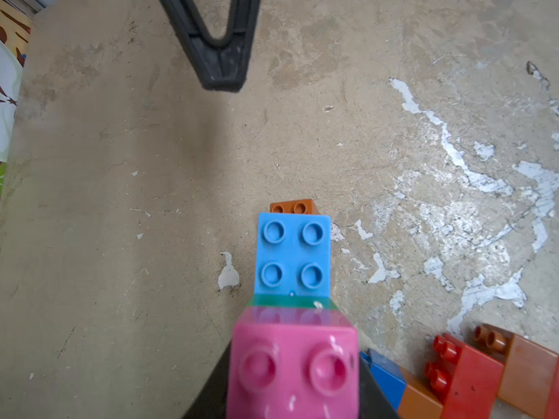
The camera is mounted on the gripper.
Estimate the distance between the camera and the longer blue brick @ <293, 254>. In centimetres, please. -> Looks like 9.8cm.
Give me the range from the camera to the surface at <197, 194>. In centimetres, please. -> The depth is 24.2cm.
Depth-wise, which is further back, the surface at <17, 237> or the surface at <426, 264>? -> It would be the surface at <17, 237>.
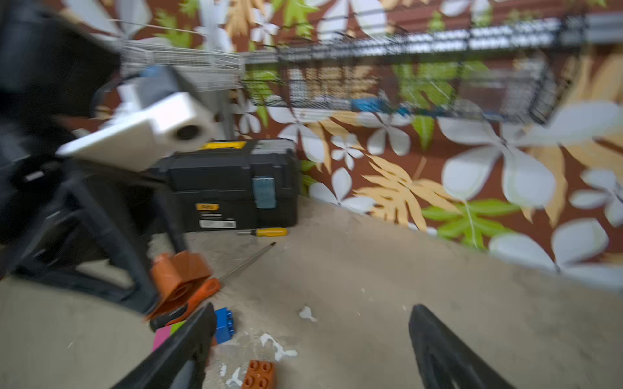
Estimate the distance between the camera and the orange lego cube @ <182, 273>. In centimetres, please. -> Looks like 13.7cm.
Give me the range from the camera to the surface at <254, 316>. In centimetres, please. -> The depth is 36.4cm.
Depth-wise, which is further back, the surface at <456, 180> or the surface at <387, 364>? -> It would be the surface at <456, 180>.
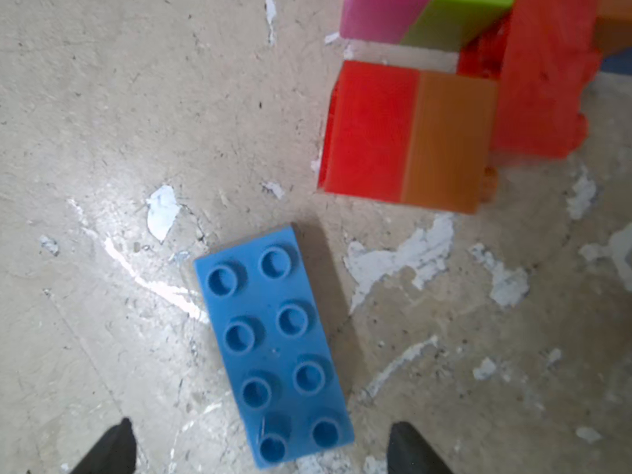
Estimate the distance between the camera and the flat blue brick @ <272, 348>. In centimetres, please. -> Looks like 11.7cm.
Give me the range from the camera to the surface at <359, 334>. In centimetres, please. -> The depth is 13.9cm.
